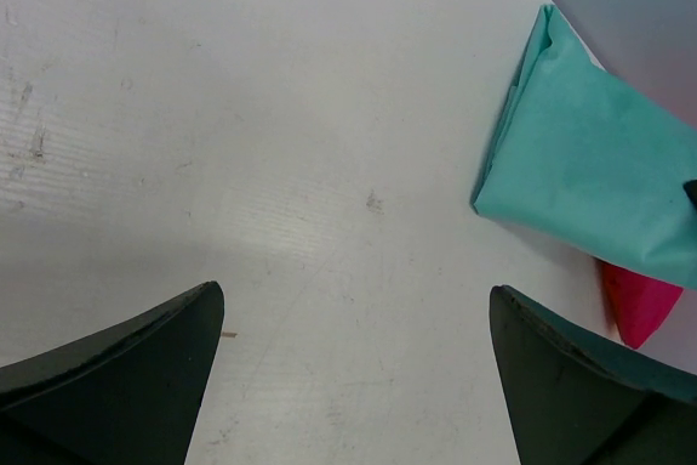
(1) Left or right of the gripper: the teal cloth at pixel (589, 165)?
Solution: right
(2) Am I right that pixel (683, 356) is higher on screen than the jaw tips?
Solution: no
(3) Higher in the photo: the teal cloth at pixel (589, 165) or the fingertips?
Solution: the teal cloth at pixel (589, 165)
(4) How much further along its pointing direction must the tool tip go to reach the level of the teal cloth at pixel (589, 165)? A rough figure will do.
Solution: approx. 24 centimetres
